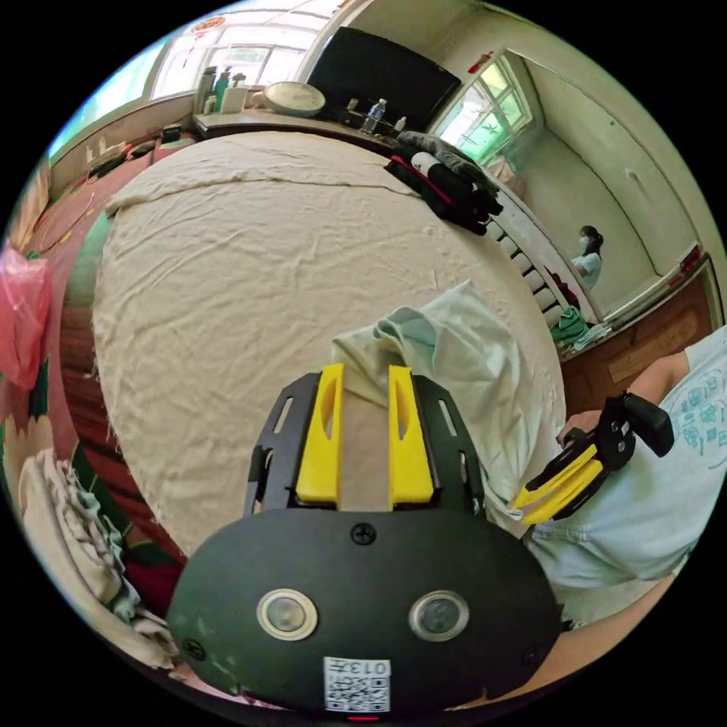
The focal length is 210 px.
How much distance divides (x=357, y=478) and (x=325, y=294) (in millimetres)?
187

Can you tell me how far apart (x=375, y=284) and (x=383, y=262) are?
5.7 cm

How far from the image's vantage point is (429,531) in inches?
1.77

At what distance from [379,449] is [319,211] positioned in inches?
13.82

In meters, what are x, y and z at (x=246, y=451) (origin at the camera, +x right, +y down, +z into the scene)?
(-0.090, 0.061, 0.136)

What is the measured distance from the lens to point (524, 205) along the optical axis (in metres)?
0.811

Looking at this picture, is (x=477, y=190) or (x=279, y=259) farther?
(x=477, y=190)

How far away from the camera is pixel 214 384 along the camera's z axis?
0.142 meters

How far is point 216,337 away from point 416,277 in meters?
0.289

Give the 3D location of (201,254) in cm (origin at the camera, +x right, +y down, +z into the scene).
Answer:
(-18.3, -12.7, 17.2)

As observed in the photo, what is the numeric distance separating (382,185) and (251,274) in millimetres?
508

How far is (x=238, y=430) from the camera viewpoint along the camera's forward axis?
0.456 feet

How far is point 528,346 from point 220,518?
25.30 inches

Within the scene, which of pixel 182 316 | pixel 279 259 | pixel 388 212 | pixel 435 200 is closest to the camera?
pixel 182 316

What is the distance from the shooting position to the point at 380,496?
0.549 ft

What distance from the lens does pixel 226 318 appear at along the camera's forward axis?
0.164 m

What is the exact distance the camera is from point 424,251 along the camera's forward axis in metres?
0.369

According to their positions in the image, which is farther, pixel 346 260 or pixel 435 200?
pixel 435 200

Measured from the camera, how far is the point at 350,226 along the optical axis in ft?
0.976

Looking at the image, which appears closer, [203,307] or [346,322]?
[203,307]

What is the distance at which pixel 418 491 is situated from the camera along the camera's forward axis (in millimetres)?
62

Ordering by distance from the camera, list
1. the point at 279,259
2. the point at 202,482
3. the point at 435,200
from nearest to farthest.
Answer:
the point at 202,482
the point at 279,259
the point at 435,200

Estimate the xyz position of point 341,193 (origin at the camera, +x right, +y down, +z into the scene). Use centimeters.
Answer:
(-5.1, -35.1, 33.9)
